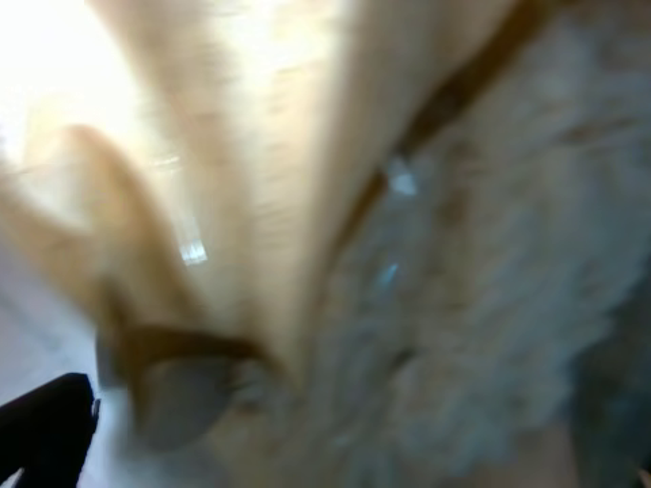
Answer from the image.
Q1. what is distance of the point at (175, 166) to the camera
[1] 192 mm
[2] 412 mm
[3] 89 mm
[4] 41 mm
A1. [3]

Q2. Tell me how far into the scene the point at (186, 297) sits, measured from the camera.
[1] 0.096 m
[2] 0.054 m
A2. [1]

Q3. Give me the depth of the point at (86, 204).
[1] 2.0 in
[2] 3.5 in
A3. [2]

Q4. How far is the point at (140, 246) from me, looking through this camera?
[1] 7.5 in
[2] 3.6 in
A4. [2]

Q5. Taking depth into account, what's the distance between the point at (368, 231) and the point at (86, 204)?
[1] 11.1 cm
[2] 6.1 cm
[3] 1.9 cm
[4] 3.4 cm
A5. [2]

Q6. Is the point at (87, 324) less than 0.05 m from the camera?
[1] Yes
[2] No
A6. [2]

